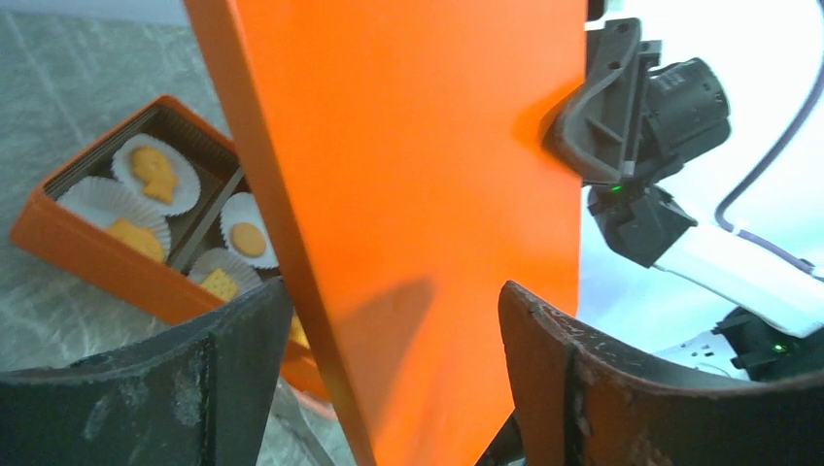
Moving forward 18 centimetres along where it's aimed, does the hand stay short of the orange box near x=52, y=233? no
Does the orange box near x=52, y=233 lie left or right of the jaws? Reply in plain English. Left, as far as I can tell.
